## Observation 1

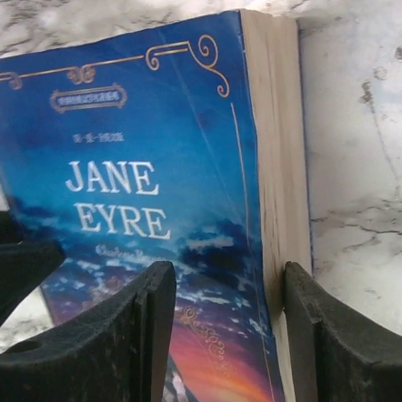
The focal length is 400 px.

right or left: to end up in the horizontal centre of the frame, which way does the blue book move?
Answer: right
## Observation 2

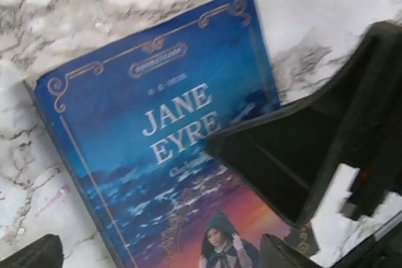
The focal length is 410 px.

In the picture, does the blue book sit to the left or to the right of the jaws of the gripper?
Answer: left
